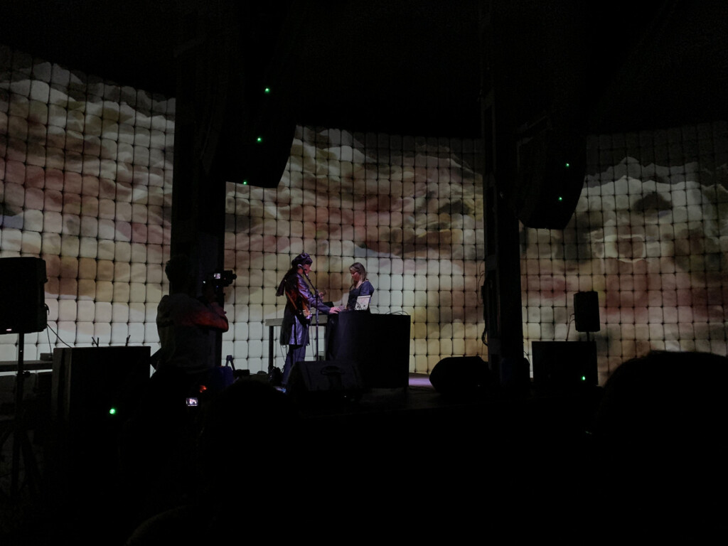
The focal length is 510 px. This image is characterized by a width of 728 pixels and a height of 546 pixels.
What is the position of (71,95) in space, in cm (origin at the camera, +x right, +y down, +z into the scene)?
(-286, -173, 500)

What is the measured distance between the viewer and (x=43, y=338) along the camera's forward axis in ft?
15.1

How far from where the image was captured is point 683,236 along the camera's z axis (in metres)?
6.35

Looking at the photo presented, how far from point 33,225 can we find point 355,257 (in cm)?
340

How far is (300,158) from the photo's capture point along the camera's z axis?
630 centimetres

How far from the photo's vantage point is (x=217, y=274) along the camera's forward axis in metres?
3.31

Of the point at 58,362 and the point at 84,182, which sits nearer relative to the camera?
the point at 58,362

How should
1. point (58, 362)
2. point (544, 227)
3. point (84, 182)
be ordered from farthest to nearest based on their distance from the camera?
point (84, 182), point (544, 227), point (58, 362)

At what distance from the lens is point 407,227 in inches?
260

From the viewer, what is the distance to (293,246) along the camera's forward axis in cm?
617

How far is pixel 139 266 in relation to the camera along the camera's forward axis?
523cm

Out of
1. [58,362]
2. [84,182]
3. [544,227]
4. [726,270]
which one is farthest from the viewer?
[726,270]

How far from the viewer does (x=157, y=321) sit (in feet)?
9.06

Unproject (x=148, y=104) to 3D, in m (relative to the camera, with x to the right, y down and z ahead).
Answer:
(-2.31, -1.81, 5.48)

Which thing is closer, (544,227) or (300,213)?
(544,227)

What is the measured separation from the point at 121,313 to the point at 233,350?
1221 millimetres

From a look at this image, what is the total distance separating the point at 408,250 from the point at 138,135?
3.37 metres

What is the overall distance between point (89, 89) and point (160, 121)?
710 millimetres

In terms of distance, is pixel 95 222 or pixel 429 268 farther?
pixel 429 268

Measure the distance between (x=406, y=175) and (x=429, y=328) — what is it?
6.58 ft

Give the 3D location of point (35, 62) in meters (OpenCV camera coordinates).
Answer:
(-3.07, -1.97, 4.78)

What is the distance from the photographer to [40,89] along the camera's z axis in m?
4.79

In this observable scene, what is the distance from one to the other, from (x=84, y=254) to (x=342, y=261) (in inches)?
111
